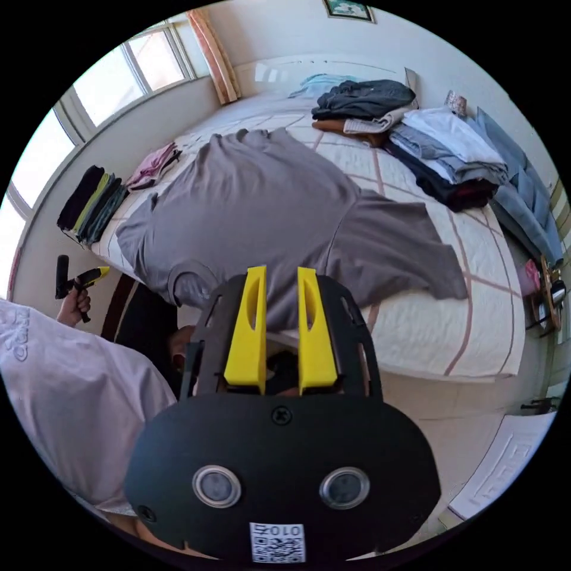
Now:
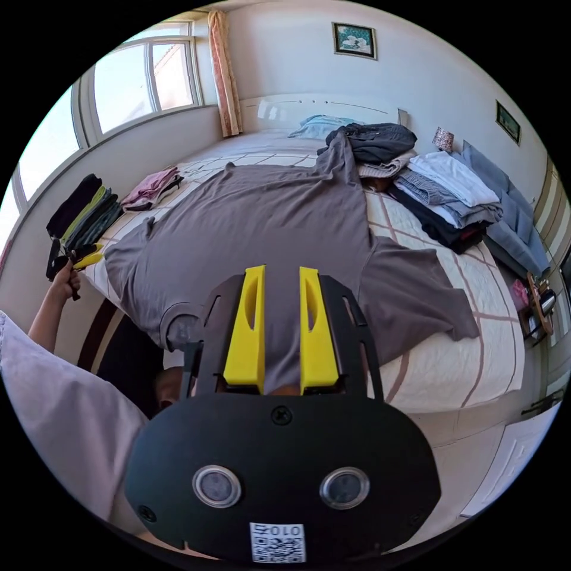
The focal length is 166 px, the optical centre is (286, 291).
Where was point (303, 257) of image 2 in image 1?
[284, 213]
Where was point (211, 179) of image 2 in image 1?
[207, 150]
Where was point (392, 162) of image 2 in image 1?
[384, 117]
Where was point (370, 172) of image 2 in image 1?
[362, 128]
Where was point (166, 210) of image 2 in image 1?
[167, 184]
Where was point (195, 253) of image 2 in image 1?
[193, 220]
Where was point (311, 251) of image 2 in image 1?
[292, 208]
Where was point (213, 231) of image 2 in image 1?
[207, 199]
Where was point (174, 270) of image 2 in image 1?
[176, 237]
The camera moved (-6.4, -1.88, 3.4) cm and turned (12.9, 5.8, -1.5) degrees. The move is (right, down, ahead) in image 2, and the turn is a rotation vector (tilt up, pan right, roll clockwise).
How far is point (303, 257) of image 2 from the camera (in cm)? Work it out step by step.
In image 1: (284, 213)
Lens distortion: small
Without the rotation = (284, 213) rotated by (-12.9, -5.8, 1.5) degrees = (269, 254)
Parallax in x = 269 - 303 = -34 px
Pixels from centre = 269 - 286 = -17 px
Depth = (focal length * move right - pixels from centre * move ahead) / parallax = (166 * (-6.4) - (-17) * 3.4) / (-34) = (-1062.4 - (-57.8)) / (-34) = -1004.6 / (-34) = 29.5 cm
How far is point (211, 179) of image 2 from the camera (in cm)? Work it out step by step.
In image 1: (207, 150)
Lens distortion: too large to triangulate
Depth ~ 55.8 cm
